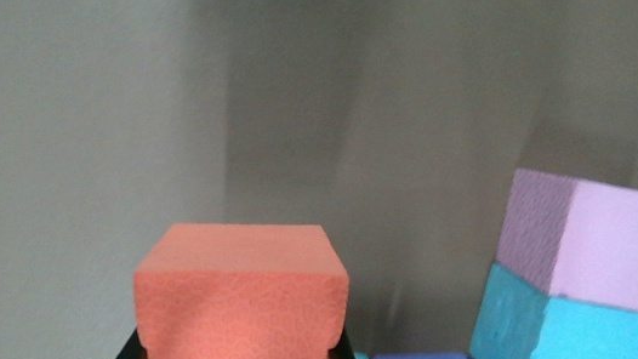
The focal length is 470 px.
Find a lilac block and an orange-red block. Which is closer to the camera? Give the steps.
Lilac block: at (579, 237), depth ≈ 23.1 cm
Orange-red block: at (241, 303), depth ≈ 12.9 cm
Depths: 12.9 < 23.1
Answer: orange-red block
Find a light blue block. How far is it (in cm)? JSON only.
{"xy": [565, 355], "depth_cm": 23.8}
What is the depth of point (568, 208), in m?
0.231
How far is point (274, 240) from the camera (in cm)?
15.9
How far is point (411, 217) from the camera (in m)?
0.281
